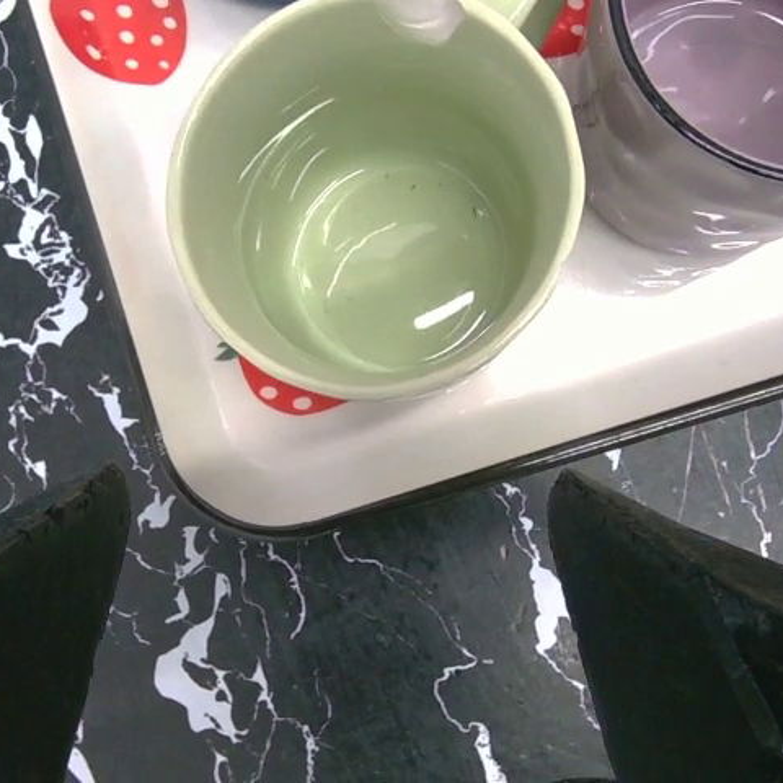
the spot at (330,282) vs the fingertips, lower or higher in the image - Higher.
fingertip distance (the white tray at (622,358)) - 12cm.
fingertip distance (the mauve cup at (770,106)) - 18cm.
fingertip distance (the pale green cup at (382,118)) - 9cm.
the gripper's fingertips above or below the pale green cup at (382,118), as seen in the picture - Below.
